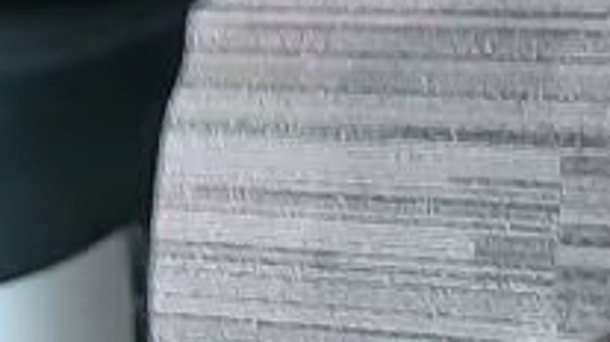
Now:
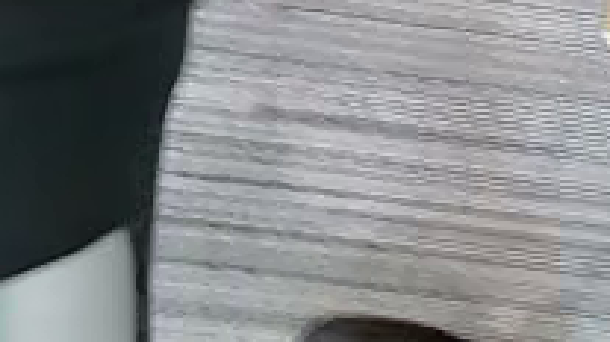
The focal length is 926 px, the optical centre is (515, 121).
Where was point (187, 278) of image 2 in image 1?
hidden
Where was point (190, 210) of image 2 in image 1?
hidden
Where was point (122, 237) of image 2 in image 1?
on the gripper
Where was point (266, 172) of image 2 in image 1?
out of view
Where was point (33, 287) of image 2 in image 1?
on the gripper
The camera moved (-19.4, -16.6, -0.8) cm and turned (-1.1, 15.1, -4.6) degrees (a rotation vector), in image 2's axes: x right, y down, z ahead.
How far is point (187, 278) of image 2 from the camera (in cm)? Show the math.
Same point in image 1: hidden, so can't triangulate
Depth by eye: about 56.5 cm
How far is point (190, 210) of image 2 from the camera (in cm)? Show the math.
Same point in image 1: hidden, so can't triangulate
Depth by eye: about 56.4 cm
